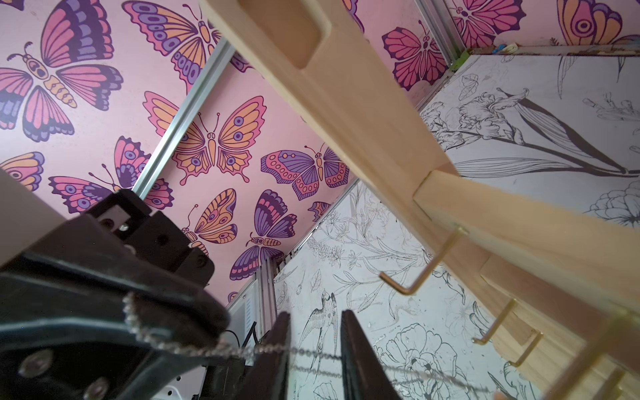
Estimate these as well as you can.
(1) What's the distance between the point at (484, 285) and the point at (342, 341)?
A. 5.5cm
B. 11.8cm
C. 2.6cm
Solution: B
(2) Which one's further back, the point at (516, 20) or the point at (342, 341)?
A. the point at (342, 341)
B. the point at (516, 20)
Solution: B
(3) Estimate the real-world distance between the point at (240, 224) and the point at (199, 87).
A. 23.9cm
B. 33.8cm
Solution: B
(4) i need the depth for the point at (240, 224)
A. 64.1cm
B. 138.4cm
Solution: A
